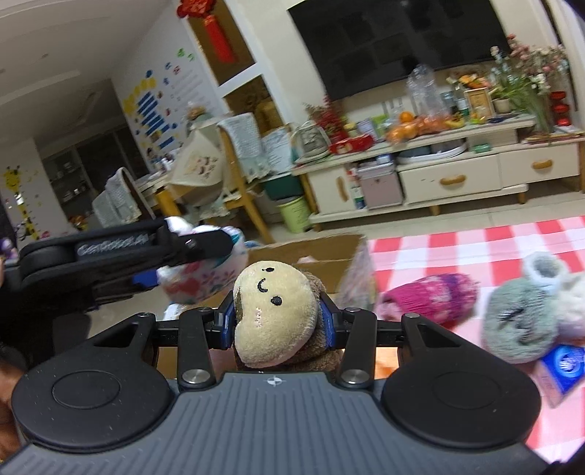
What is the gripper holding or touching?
A brown and cream plush toy

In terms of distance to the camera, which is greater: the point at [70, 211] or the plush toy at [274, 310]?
The point at [70, 211]

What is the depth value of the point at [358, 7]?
3.4ft

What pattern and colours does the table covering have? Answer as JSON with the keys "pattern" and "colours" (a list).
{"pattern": "checked", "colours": ["pink", "white"]}

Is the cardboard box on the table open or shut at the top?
Open at the top

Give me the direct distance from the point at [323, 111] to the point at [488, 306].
5.0ft

